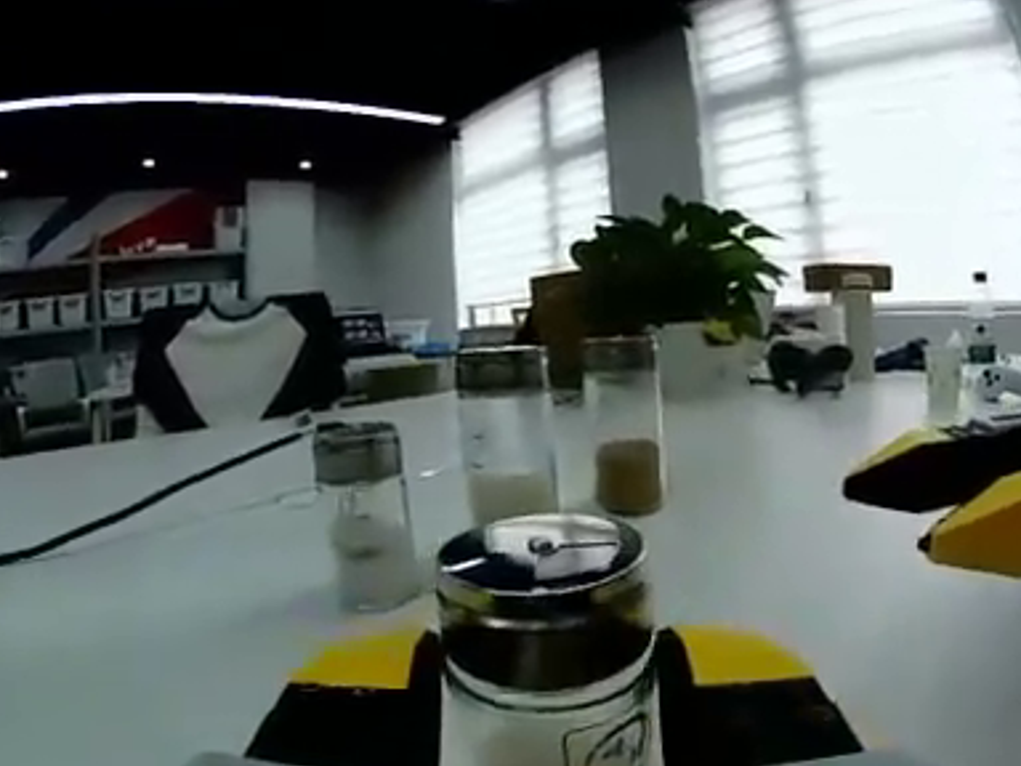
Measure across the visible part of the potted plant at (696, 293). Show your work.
Actual size ≈ 35.8 cm
Endpoints: (602, 221), (751, 336)
Apparent size = √((751 − 602)² + (336 − 221)²) = 188 px
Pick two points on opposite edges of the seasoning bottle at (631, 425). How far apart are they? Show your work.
Actual size ≈ 4.7 cm
Endpoints: (593, 428), (659, 423)
Apparent size = √((659 − 593)² + (428 − 423)²) = 66 px
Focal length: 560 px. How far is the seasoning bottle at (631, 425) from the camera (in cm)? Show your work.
Distance = focal length × actual size ÷ apparent size = 560 × 4.7 ÷ 66 = 39.9 cm
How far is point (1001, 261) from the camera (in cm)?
169.1
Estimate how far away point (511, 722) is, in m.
0.10
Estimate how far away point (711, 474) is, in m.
0.47
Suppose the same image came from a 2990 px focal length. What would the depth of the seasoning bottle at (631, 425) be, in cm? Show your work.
Distance = focal length × actual size ÷ apparent size = 2990 × 4.7 ÷ 66 = 212.9 cm
